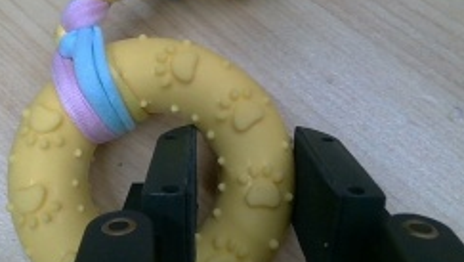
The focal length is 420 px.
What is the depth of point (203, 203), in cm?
10.0
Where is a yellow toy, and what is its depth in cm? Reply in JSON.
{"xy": [132, 79], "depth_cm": 10.5}
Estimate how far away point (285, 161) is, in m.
0.09
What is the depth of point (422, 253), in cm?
6.4
